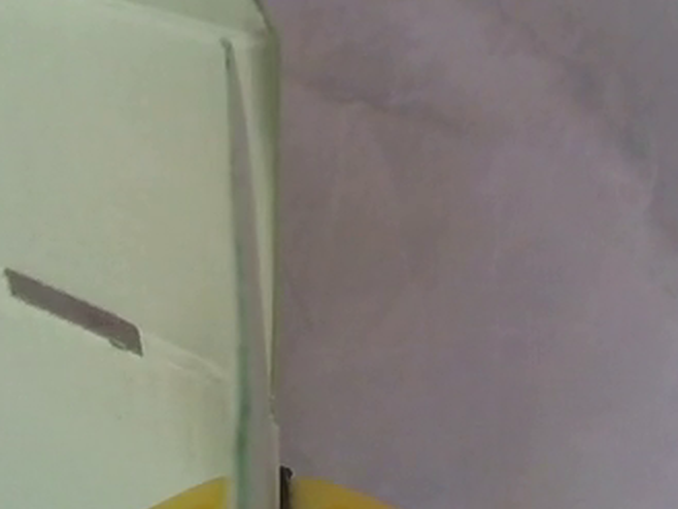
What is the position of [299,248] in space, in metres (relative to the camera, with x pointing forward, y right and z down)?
(0.197, -0.010, -0.002)

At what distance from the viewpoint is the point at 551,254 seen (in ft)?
0.650

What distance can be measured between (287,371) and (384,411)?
26mm

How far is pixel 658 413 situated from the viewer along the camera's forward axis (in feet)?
0.681

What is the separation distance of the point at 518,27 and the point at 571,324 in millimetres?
72

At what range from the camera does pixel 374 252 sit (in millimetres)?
198

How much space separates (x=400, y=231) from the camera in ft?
0.645

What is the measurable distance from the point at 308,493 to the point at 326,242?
0.115 metres

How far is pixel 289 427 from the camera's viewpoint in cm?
20.7

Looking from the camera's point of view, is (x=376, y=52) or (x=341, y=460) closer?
(x=376, y=52)

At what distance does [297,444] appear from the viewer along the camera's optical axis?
20.8 cm

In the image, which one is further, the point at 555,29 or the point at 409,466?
the point at 409,466

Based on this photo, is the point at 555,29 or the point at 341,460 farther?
the point at 341,460

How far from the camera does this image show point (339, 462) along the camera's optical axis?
0.688 feet

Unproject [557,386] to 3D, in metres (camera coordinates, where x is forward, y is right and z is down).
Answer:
(0.206, 0.053, 0.032)

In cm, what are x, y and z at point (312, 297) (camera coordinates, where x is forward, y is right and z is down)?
(20.0, -0.7, 1.1)

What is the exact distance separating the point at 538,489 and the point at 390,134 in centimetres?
9.7

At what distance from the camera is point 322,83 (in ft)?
0.616

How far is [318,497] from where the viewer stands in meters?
0.085

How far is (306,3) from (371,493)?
4.85 inches

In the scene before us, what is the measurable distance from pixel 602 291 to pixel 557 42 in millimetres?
60
